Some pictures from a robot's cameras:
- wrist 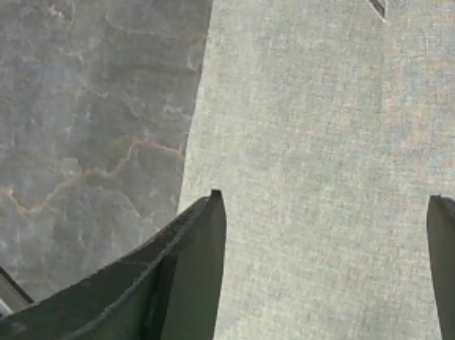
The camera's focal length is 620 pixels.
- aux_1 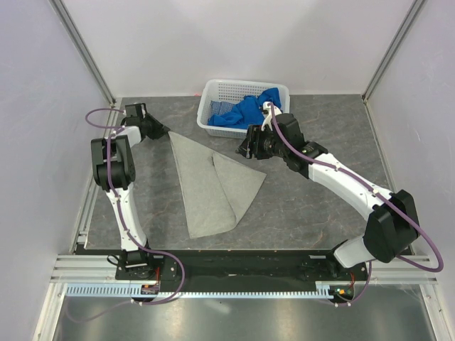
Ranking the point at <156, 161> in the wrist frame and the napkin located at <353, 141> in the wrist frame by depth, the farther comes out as the point at <156, 161> in the wrist frame.
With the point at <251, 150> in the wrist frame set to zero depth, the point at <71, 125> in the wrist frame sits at 12.7 cm.
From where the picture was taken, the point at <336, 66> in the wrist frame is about 36.7 cm away.
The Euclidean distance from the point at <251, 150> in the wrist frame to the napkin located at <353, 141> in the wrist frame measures 7.6 cm.
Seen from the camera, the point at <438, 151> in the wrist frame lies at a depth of 32.4 cm.
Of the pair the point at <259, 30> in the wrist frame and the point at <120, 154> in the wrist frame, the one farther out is the point at <120, 154> in the wrist frame.
